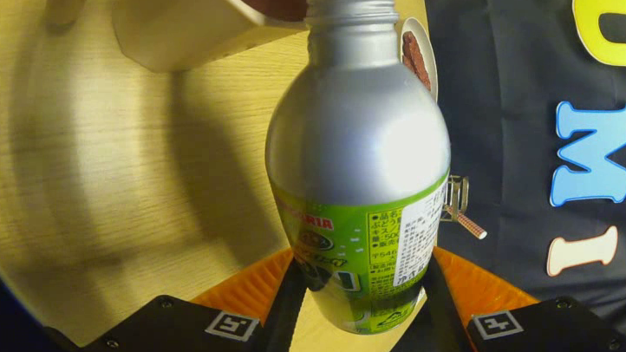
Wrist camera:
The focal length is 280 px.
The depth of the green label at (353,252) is 93 mm.
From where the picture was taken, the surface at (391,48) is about 75 mm away.
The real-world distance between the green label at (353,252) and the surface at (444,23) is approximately 743 mm.
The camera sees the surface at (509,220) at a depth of 628 mm.
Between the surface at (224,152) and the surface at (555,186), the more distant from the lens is the surface at (555,186).
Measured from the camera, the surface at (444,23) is 571 mm away.
